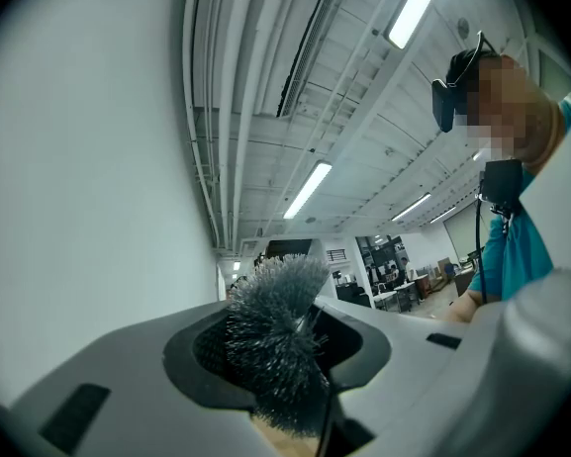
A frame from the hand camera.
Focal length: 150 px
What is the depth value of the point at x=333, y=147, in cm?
Around 170.5 cm.

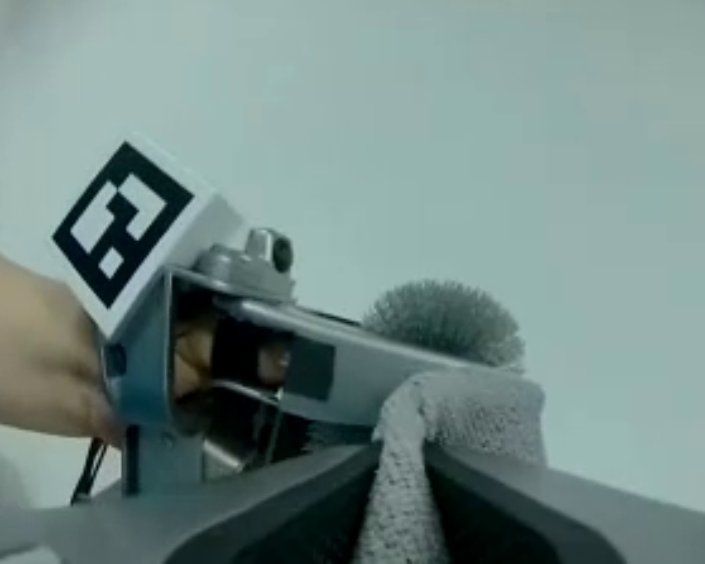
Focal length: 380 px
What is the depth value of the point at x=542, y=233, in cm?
Around 56.5 cm.

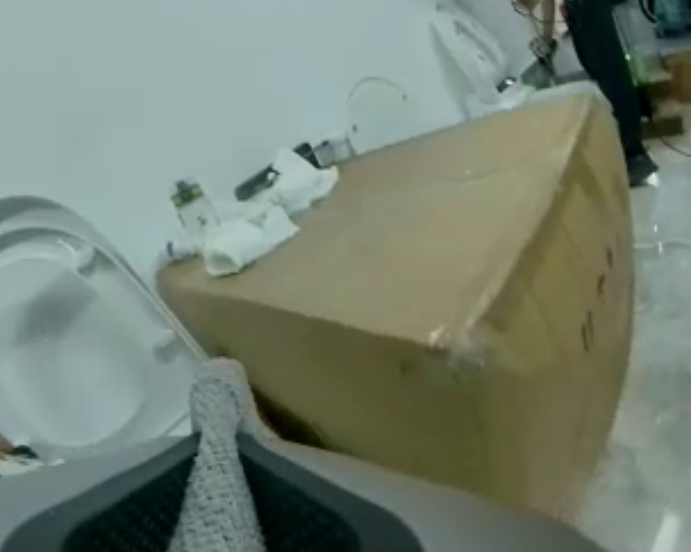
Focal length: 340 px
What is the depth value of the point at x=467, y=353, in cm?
Around 20.1 cm.

